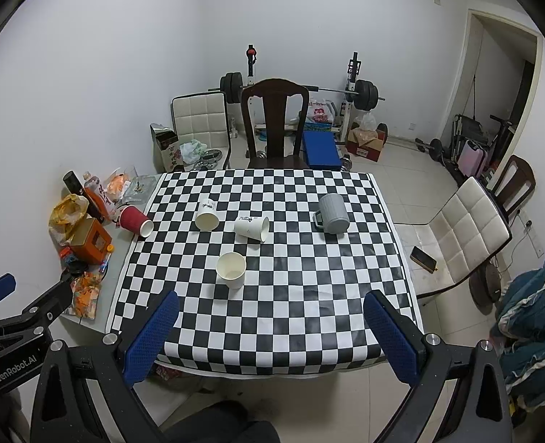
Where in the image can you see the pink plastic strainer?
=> pink plastic strainer not visible
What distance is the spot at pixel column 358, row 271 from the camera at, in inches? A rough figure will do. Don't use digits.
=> twenty-three inches
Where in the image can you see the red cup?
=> column 136, row 221
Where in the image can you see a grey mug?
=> column 332, row 213
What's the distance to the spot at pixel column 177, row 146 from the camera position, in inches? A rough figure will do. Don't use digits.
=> forty-four inches
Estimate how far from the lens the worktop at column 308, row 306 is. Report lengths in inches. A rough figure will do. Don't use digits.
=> twenty inches
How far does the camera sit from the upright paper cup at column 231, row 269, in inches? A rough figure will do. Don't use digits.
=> twenty-one inches
